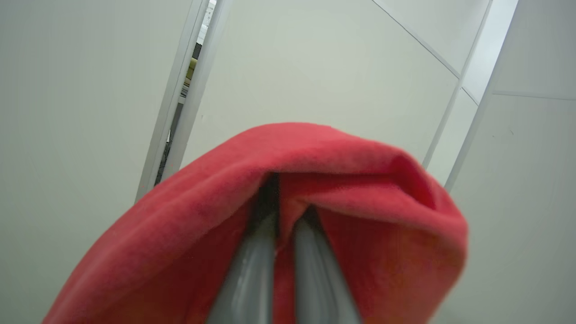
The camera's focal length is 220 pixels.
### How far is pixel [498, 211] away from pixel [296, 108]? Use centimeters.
81.7 cm

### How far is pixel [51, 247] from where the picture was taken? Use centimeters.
48.8 cm

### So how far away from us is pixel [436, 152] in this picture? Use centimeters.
107.3 cm

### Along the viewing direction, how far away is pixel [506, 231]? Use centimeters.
72.6 cm

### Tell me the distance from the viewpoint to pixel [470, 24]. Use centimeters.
92.4 cm

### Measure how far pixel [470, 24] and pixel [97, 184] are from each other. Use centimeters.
148.0 cm

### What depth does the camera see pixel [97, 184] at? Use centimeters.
50.0 cm

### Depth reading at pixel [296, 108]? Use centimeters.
67.6 cm

